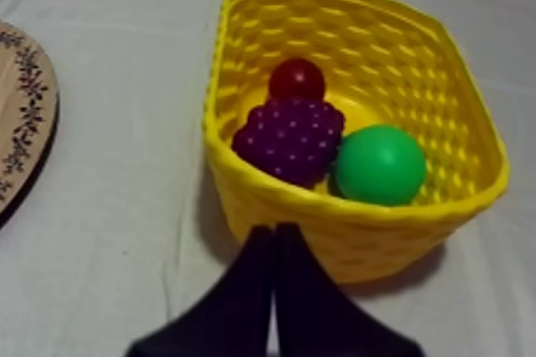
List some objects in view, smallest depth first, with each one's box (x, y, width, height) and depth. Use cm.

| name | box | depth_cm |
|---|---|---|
| green ball | [335, 125, 92, 80] | 31.6 |
| purple toy grapes | [232, 98, 112, 90] | 32.1 |
| red ball | [269, 58, 57, 42] | 38.5 |

